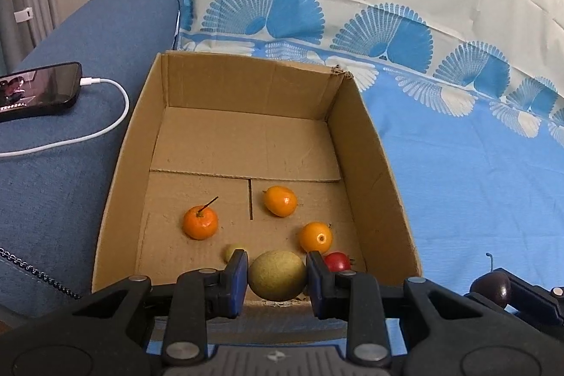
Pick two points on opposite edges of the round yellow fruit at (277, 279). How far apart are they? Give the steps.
Actual span ~ 2.2 cm
Endpoints: (277, 250), (277, 301)
Span in the image = 301 - 250 = 51 px
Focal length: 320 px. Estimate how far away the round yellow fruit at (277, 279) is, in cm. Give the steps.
Distance = focal length * actual span / span in the image = 320 * 2.2 / 51 = 13.8 cm
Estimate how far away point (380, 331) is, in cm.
6.7
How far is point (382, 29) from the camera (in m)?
0.665
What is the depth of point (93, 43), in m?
0.357
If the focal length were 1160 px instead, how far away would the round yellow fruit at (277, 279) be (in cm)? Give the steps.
Distance = focal length * actual span / span in the image = 1160 * 2.2 / 51 = 50.0 cm
